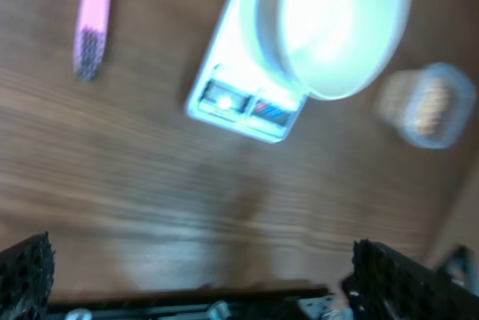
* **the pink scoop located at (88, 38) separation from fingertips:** 0.231 m.
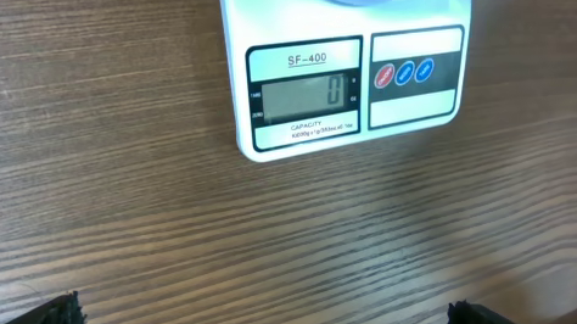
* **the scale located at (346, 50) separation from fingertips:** 0.162 m.
